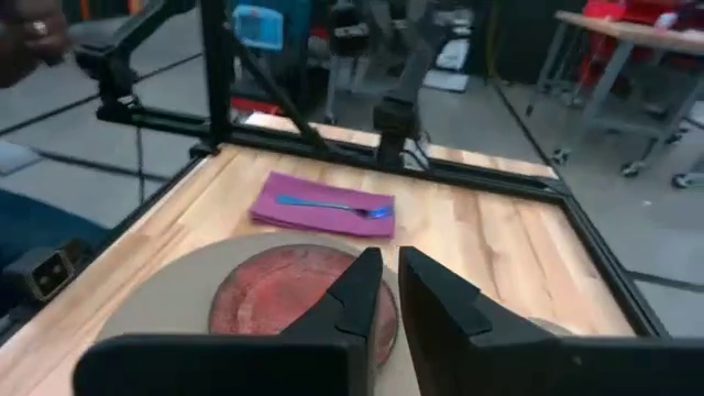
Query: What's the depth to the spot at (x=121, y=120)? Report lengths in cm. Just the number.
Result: 77
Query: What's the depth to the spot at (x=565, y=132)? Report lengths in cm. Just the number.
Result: 342
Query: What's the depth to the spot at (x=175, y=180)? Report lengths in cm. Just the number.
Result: 62
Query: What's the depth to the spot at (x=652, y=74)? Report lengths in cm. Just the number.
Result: 284
